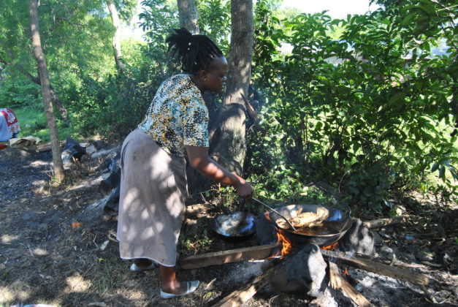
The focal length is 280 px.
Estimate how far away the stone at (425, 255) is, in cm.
302.0
